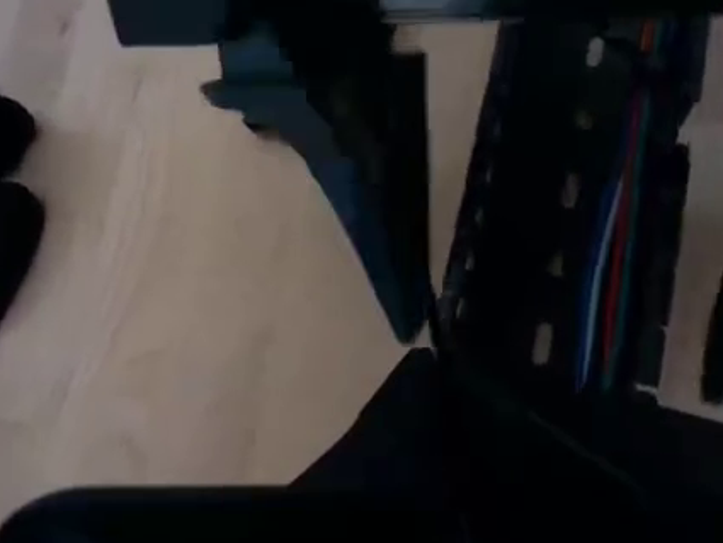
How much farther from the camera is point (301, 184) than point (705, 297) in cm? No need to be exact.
around 6 cm
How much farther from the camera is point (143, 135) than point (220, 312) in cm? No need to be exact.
around 3 cm
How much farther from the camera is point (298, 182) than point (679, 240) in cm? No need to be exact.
around 5 cm
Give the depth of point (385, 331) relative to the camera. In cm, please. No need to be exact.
around 18 cm
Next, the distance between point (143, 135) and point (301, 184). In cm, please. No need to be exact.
around 8 cm
